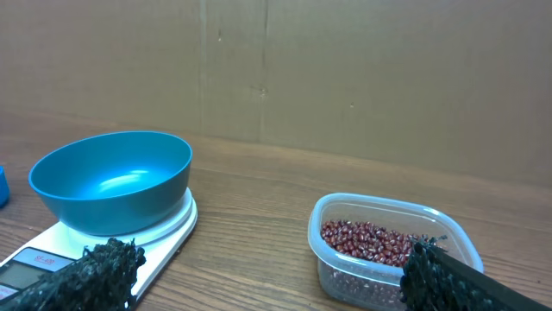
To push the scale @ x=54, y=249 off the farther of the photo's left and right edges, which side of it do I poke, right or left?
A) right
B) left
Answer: B
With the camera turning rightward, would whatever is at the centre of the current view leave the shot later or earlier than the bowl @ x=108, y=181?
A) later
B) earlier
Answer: A
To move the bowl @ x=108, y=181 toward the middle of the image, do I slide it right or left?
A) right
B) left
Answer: A
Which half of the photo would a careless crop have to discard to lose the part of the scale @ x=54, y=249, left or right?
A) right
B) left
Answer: B
